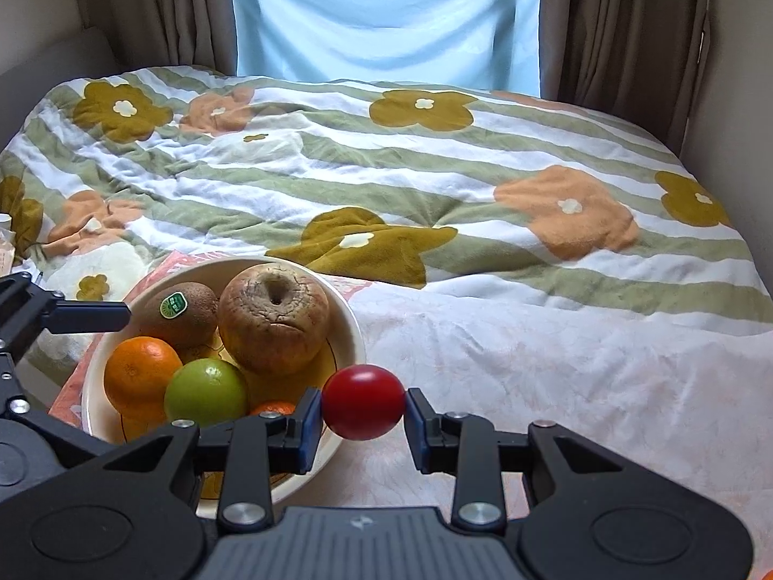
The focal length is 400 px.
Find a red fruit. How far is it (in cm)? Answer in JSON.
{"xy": [362, 397], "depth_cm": 13.3}
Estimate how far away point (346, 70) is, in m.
1.312
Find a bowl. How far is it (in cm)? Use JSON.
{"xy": [344, 351], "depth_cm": 25.2}
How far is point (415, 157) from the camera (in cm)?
79.0
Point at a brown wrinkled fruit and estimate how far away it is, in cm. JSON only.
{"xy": [272, 310], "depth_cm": 23.0}
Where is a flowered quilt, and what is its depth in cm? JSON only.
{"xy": [463, 193], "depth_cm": 71.3}
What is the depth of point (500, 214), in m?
0.659
